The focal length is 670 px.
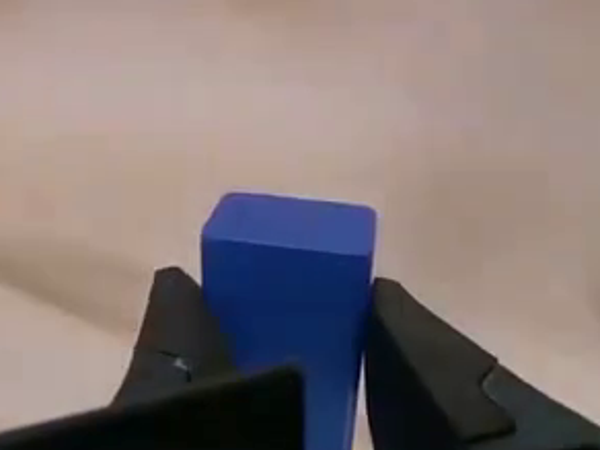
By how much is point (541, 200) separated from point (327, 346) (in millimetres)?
88

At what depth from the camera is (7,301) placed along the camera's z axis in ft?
0.81

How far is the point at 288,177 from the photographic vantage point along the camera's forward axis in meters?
0.19

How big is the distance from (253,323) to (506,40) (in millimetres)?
99

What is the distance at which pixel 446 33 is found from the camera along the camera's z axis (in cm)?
16.2

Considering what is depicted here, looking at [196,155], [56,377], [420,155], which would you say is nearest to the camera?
[420,155]

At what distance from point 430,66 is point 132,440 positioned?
138 mm

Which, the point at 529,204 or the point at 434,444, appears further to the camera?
the point at 529,204

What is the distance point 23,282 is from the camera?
242mm

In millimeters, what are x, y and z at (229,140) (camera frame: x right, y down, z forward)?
(-21, -25, 193)

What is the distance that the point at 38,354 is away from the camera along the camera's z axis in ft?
0.82

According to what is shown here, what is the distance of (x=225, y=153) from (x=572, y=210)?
96mm

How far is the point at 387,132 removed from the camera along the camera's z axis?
175mm

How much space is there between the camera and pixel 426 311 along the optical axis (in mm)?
94

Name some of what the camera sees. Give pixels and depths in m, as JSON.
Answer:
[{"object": "blue-purple block", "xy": [286, 286], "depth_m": 0.099}]

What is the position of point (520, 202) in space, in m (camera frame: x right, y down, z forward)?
(0.055, -0.006, 0.167)

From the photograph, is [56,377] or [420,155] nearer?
[420,155]

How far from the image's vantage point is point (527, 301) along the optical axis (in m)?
0.17
